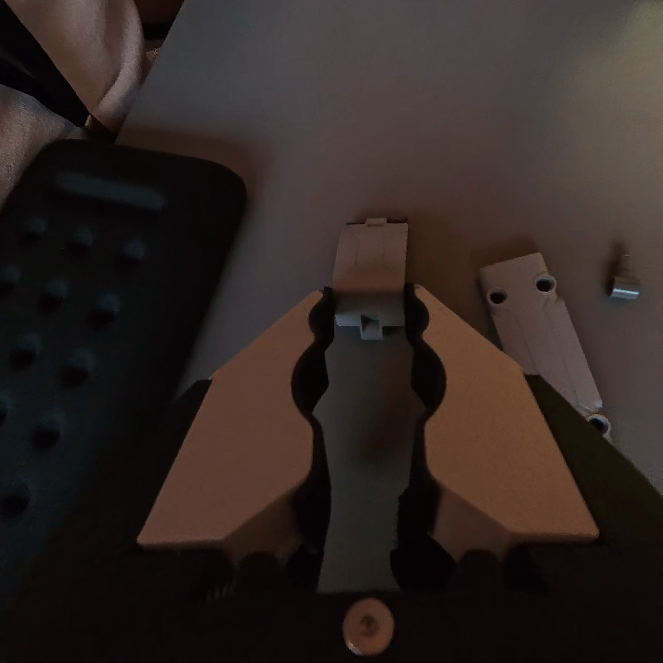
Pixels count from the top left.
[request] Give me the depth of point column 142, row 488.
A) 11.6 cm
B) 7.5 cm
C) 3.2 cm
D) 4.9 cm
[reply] B) 7.5 cm
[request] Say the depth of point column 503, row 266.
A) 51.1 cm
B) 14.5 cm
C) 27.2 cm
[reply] B) 14.5 cm
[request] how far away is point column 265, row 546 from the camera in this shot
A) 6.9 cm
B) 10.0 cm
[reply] A) 6.9 cm
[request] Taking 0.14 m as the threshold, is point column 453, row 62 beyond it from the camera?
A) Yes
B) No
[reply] A) Yes
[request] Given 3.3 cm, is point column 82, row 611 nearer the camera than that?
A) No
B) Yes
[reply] A) No
